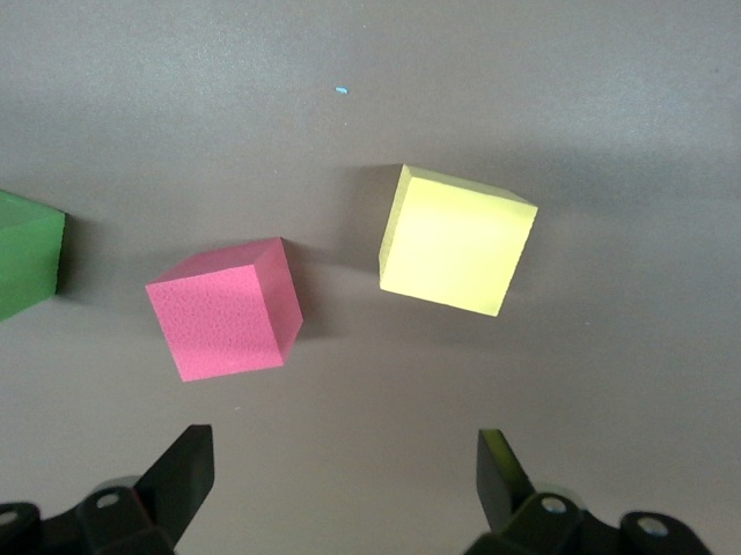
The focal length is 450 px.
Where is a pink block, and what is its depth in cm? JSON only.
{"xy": [227, 311], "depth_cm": 23.7}
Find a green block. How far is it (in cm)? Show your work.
Pixel: (31, 228)
Edge pixels: (32, 202), (32, 304)
Size in pixels = 304 - 202 = 102 px
True size ~ 6.3 cm
Depth = focal length * true size / size in pixels = 450 * 6.3 / 102 = 27.8 cm
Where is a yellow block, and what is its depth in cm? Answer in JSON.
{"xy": [456, 231], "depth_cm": 21.9}
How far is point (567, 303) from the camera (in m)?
0.30
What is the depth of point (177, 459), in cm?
12.5
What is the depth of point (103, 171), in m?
0.27
